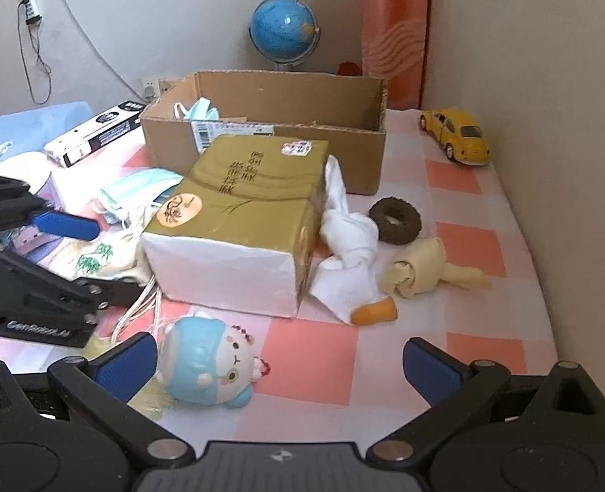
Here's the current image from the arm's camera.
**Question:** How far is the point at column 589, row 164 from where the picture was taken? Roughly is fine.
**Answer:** Approx. 20 cm.

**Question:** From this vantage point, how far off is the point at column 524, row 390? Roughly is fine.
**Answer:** Approx. 7 cm.

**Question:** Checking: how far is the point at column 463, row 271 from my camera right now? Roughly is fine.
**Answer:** Approx. 24 cm.

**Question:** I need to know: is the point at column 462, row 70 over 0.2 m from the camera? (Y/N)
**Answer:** Y.

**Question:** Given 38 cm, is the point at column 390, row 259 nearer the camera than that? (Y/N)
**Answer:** Y.

